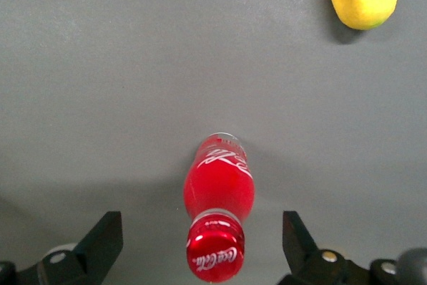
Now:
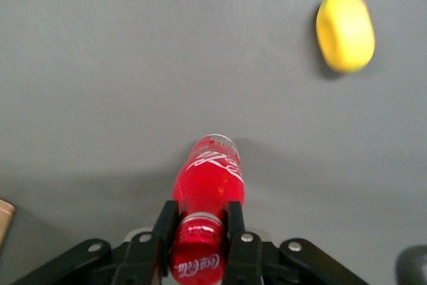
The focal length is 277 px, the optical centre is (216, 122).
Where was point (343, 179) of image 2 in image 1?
[360, 158]
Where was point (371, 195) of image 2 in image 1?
[392, 176]
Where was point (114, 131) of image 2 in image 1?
[98, 102]
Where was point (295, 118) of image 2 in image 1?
[304, 87]
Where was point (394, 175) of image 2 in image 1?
[418, 154]
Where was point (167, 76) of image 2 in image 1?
[157, 38]
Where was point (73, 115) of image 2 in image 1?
[51, 84]
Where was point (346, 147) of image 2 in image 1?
[363, 120]
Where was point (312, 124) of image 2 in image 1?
[323, 94]
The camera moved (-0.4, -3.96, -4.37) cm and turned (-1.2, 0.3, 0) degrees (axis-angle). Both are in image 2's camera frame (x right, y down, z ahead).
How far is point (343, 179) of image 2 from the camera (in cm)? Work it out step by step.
Match in image 1: (360, 158)
Lens distortion: small
Corrected for the turn = (360, 158) rotated by (1.2, -0.3, 0) degrees = (358, 152)
Parallax in y = 152 - 179 = -27 px
Pixels from centre = 152 - 122 = 30 px
Depth = (focal length * move down - pixels from centre * move ahead) / parallax = (277 * (-3.96) - 30 * (-4.37)) / (-27) = (-1096.92 - (-131.1)) / (-27) = -965.82 / (-27) = 35.8 cm
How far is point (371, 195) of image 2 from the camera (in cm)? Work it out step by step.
Match in image 1: (392, 176)
Lens distortion: small
Corrected for the turn = (392, 176) rotated by (1.2, -0.3, 0) degrees = (389, 170)
Parallax in y = 170 - 195 = -25 px
Pixels from centre = 170 - 122 = 48 px
Depth = (focal length * move down - pixels from centre * move ahead) / parallax = (277 * (-3.96) - 48 * (-4.37)) / (-25) = (-1096.92 - (-209.76)) / (-25) = -887.16 / (-25) = 35.5 cm
